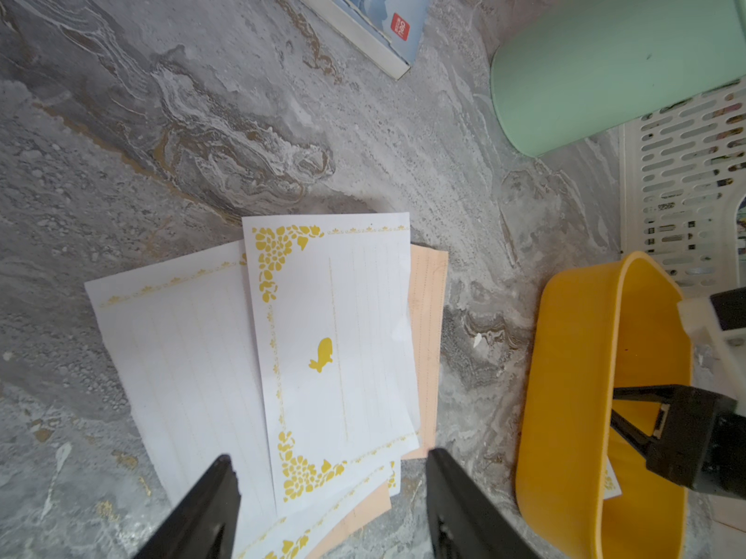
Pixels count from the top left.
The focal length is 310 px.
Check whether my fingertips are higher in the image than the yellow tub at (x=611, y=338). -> No.
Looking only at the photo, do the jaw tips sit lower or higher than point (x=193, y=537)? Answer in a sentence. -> In the photo, the jaw tips appear higher than point (x=193, y=537).
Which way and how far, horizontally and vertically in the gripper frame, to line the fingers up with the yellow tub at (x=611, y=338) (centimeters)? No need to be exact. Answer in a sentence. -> Go 20 centimetres right and 4 centimetres down.
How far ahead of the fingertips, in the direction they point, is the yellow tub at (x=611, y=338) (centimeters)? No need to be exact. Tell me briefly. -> 12 centimetres more.
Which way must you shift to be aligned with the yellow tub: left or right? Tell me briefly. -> My answer: right.
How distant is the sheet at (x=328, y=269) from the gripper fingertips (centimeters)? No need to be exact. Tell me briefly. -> 10 centimetres in a straight line.
